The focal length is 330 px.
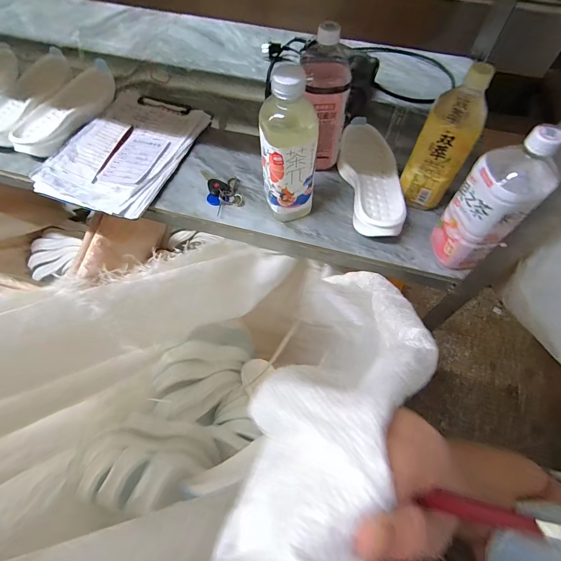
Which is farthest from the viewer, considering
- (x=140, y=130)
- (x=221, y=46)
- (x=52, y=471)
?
(x=221, y=46)

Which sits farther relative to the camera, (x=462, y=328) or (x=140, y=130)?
(x=462, y=328)

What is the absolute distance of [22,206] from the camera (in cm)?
128.9

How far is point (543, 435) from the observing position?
1328mm

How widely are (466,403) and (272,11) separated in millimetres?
1960

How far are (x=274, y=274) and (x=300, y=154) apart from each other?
224mm

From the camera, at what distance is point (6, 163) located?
640 millimetres

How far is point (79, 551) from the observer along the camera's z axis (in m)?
0.174

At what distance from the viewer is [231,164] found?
645mm

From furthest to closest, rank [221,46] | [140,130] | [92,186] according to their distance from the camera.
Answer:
[221,46] > [140,130] > [92,186]

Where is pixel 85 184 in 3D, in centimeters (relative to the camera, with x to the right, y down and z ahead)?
(-35.6, -17.5, 60.6)

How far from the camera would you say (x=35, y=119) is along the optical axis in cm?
64.9

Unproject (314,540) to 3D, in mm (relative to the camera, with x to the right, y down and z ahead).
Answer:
(12, 92, 117)

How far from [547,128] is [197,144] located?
0.560m

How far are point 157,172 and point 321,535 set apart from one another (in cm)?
61.6

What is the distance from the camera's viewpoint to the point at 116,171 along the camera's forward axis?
60.5cm

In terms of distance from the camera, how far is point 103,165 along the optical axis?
62.5 centimetres

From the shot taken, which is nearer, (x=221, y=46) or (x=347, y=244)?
(x=347, y=244)

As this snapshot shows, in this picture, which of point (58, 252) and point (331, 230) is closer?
point (331, 230)

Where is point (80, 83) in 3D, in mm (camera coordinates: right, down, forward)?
(-425, -420, 708)

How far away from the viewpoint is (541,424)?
1345 mm

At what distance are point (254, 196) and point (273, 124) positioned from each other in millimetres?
196

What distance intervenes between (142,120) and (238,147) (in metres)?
0.205
